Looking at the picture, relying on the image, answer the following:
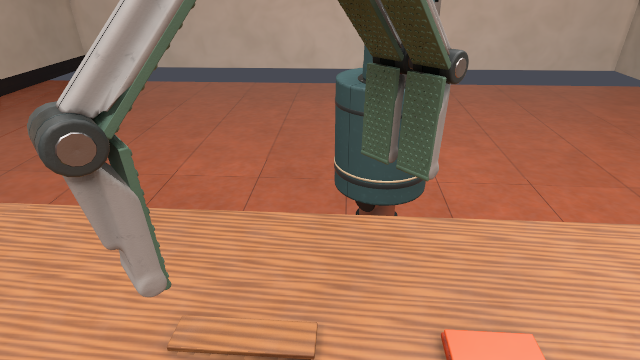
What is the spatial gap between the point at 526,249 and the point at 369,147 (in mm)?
480

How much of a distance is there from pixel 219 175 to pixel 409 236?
212.1 cm

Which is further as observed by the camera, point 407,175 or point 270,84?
point 270,84

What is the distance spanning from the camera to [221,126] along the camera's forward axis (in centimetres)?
345.1

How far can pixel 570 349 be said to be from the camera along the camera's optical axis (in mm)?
455

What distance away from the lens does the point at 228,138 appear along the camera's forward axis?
10.472 feet

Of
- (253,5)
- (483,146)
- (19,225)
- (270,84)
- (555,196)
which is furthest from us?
(253,5)

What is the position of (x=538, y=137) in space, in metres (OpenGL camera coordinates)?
(1.837, 0.357, -3.161)

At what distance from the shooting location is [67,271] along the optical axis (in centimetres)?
58.4

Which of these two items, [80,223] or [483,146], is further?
[483,146]

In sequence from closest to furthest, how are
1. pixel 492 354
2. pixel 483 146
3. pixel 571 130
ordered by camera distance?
pixel 492 354, pixel 483 146, pixel 571 130

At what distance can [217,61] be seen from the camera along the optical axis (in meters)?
5.672

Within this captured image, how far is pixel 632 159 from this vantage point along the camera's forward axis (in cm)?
277.1

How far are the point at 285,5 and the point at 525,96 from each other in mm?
3323

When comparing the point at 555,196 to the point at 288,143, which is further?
the point at 288,143

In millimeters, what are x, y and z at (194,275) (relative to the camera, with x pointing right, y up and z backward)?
(-192, -146, -574)

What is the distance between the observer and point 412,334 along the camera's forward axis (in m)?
0.476

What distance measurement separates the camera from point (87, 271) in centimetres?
58.3

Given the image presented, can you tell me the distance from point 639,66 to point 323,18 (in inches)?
164.82

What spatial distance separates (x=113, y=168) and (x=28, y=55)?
6054mm

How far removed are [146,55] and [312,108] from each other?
3.844m

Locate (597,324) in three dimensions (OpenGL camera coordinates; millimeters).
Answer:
(360, -187, -488)

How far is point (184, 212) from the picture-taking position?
0.728m
